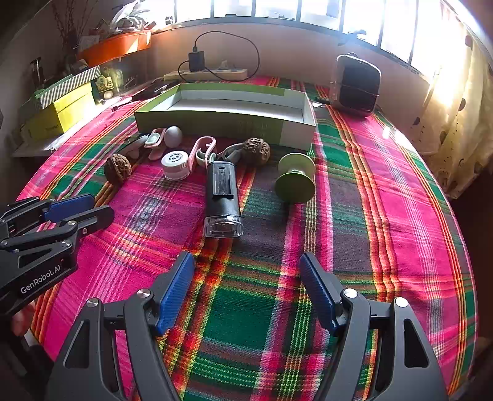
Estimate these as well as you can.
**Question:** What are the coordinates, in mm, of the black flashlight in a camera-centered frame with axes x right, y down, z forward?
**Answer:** -14, 6, 123

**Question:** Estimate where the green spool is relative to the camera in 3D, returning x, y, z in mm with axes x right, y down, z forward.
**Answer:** 40, -16, 147

